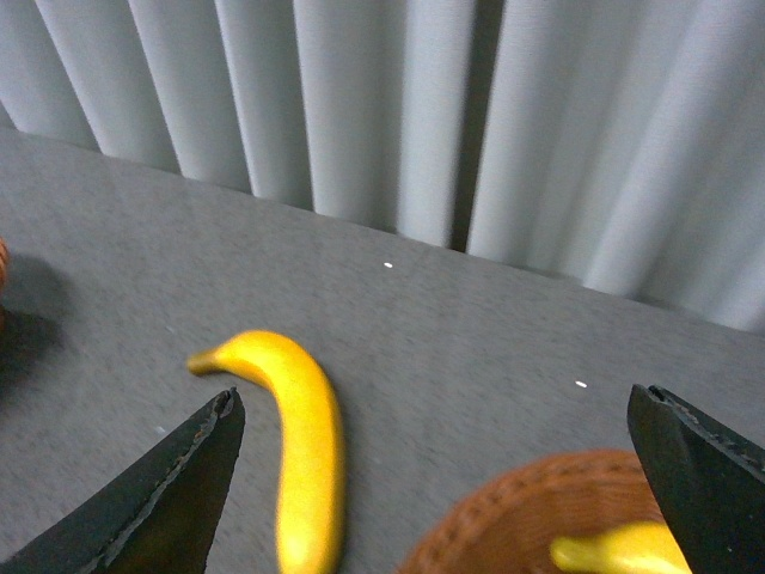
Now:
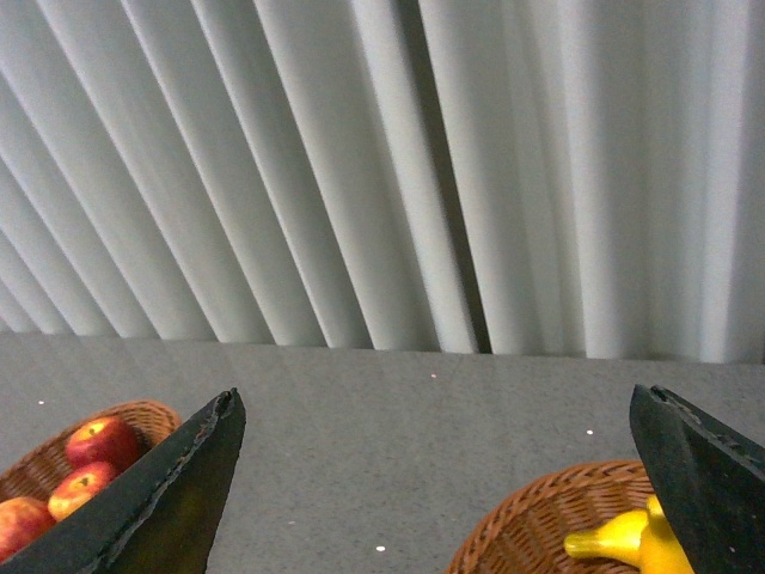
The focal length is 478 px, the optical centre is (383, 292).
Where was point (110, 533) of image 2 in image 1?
on the gripper
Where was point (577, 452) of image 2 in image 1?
[564, 408]
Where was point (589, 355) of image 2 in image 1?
[587, 284]
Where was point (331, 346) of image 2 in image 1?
[257, 194]
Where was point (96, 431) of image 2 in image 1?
out of view
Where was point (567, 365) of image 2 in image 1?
[560, 290]
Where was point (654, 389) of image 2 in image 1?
on the gripper
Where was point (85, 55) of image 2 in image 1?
out of view
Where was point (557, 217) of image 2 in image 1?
[624, 89]
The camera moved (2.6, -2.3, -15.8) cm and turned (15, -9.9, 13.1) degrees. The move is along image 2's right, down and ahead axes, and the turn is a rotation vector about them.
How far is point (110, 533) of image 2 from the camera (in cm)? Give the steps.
Match in image 1: it moves with the camera, so can't triangulate
Depth by eye: about 6.2 cm
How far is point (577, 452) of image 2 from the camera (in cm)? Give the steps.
Match in image 1: (564, 408)
Lens distortion: small
Corrected for the turn = (564, 408) rotated by (-15, 9.9, -13.1) degrees = (733, 505)
Shift in x = 733 - 577 = 156 px
Pixels from centre = 733 - 383 = 350 px
Depth = (focal length * move right - pixels from centre * move ahead) / shift = (478 * 2.6 - 350 * (-15.8)) / 156 = (1242.8 - (-5530)) / 156 = 6772.8 / 156 = 43.4 cm
